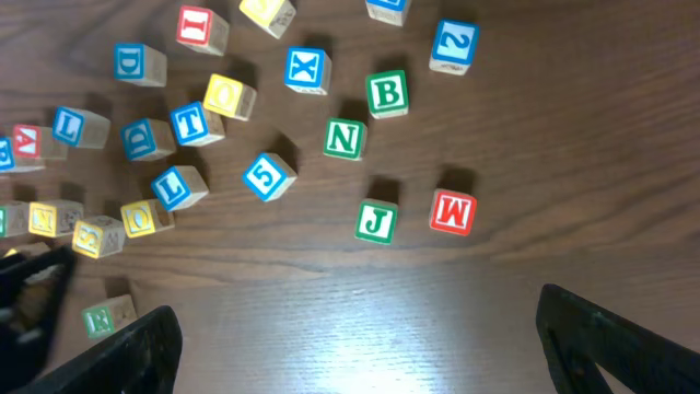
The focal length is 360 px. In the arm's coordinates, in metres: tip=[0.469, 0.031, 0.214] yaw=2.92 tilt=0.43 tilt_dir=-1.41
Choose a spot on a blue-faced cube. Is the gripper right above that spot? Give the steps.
Blue-faced cube: pixel (270, 175)
Going straight down, the gripper lands at: (387, 232)
Gap right in the image ≈ -0.097 m
Gap up in the image ≈ 0.045 m
Image right, in the arm's axes = (cos(yaw), sin(yaw)) = (cos(2.92), sin(2.92)) = (-0.976, 0.220)
Image up, in the arm's axes = (-sin(yaw), cos(yaw)) = (-0.220, -0.976)
Move = gap right × image right + gap up × image up = -0.097 × (-0.976, 0.220) + 0.045 × (-0.220, -0.976) = (0.085, -0.065) m
Target = tip + move = (0.469, 0.031) + (0.085, -0.065) = (0.554, -0.034) m
Distance to move = √(0.085² + (-0.065)²) = 0.107 m
Lined up (within 0.02 m)? 0.107 ≥ 0.02, so no
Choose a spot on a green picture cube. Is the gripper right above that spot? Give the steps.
Green picture cube: pixel (387, 91)
Going straight down, the gripper lands at: (387, 232)
Gap right in the image ≈ -0.001 m
Gap up in the image ≈ 0.109 m
Image right, in the arm's axes = (cos(yaw), sin(yaw)) = (cos(2.92), sin(2.92)) = (-0.976, 0.220)
Image up, in the arm's axes = (-sin(yaw), cos(yaw)) = (-0.220, -0.976)
Move = gap right × image right + gap up × image up = -0.001 × (-0.976, 0.220) + 0.109 × (-0.220, -0.976) = (-0.023, -0.107) m
Target = tip + move = (0.469, 0.031) + (-0.023, -0.107) = (0.446, -0.076) m
Distance to move = √((-0.023)² + (-0.107)²) = 0.109 m
Lined up (within 0.02 m)? 0.109 ≥ 0.02, so no
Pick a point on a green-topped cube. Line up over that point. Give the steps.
Green-topped cube: pixel (346, 131)
Going straight down, the gripper lands at: (387, 232)
Gap right in the image ≈ -0.033 m
Gap up in the image ≈ 0.080 m
Image right, in the arm's axes = (cos(yaw), sin(yaw)) = (cos(2.92), sin(2.92)) = (-0.976, 0.220)
Image up, in the arm's axes = (-sin(yaw), cos(yaw)) = (-0.220, -0.976)
Move = gap right × image right + gap up × image up = -0.033 × (-0.976, 0.220) + 0.080 × (-0.220, -0.976) = (0.015, -0.085) m
Target = tip + move = (0.469, 0.031) + (0.015, -0.085) = (0.484, -0.054) m
Distance to move = √(0.015² + (-0.085)²) = 0.086 m
Lined up to begin with (within 0.02 m)? 0.086 ≥ 0.02, so no
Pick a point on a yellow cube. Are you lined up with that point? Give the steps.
Yellow cube: pixel (147, 218)
Going straight down, the gripper lands at: (387, 232)
Gap right in the image ≈ -0.216 m
Gap up in the image ≈ 0.006 m
Image right, in the arm's axes = (cos(yaw), sin(yaw)) = (cos(2.92), sin(2.92)) = (-0.976, 0.220)
Image up, in the arm's axes = (-sin(yaw), cos(yaw)) = (-0.220, -0.976)
Move = gap right × image right + gap up × image up = -0.216 × (-0.976, 0.220) + 0.006 × (-0.220, -0.976) = (0.209, -0.053) m
Target = tip + move = (0.469, 0.031) + (0.209, -0.053) = (0.678, -0.022) m
Distance to move = √(0.209² + (-0.053)²) = 0.216 m
Lined up (within 0.02 m)? 0.216 ≥ 0.02, so no
